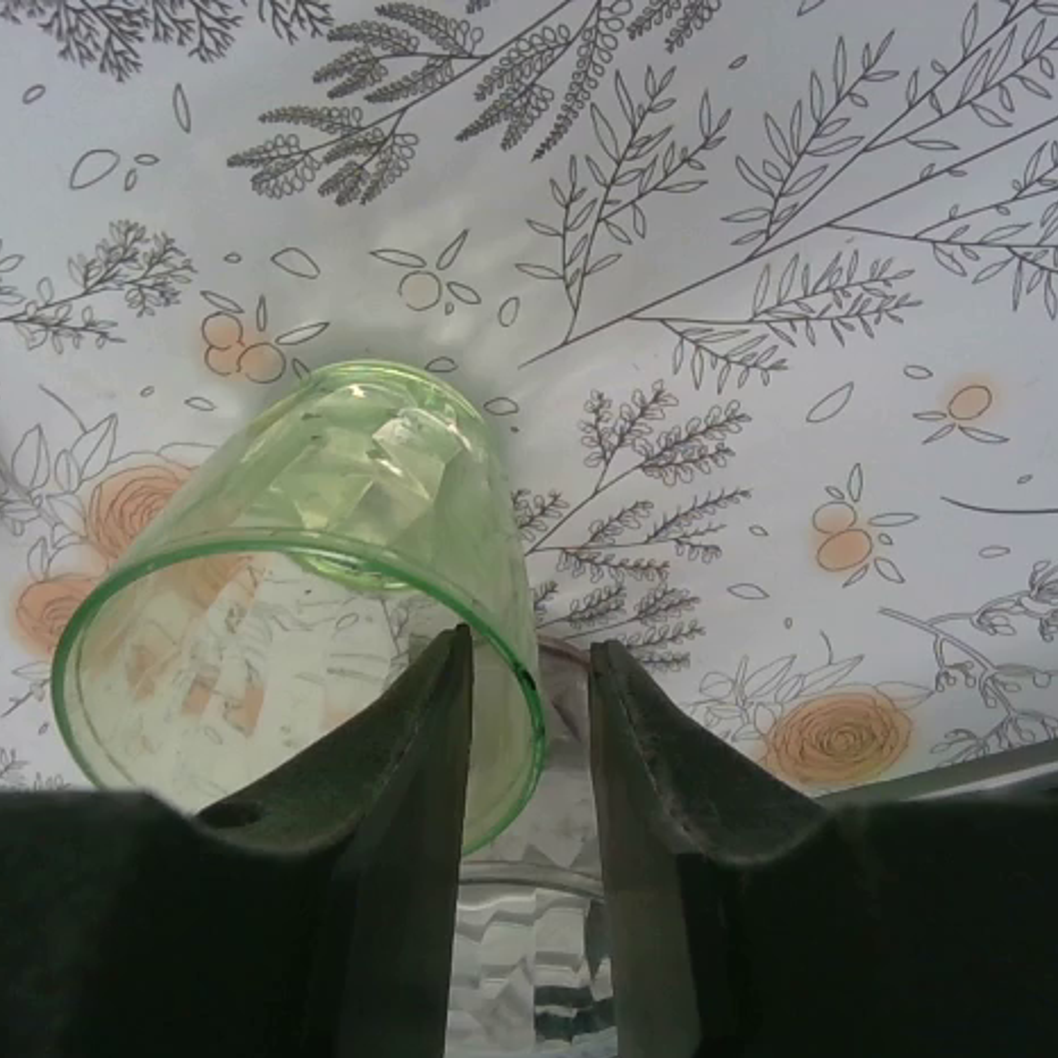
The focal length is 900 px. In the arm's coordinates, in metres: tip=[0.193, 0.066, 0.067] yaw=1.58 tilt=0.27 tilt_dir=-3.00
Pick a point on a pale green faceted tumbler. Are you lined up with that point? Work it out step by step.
Pale green faceted tumbler: pixel (346, 532)
Spot straight below the gripper: (529, 656)
Offset right in the image ≈ -0.024 m
Offset up in the image ≈ 0.033 m
Image right, in the arm's axes = (cos(yaw), sin(yaw)) = (cos(1.58), sin(1.58)) = (-0.009, 1.000)
Image up, in the arm's axes = (-sin(yaw), cos(yaw)) = (-1.000, -0.009)
Move = offset right × image right + offset up × image up = -0.024 × (-0.009, 1.000) + 0.033 × (-1.000, -0.009) = (-0.033, -0.024) m
New position = tip + move = (0.193, 0.066) + (-0.033, -0.024) = (0.160, 0.042) m
Length of the move = √((-0.033)² + (-0.024)²) = 0.041 m
Lined up (within 0.02 m)? 0.041 ≥ 0.02, so no
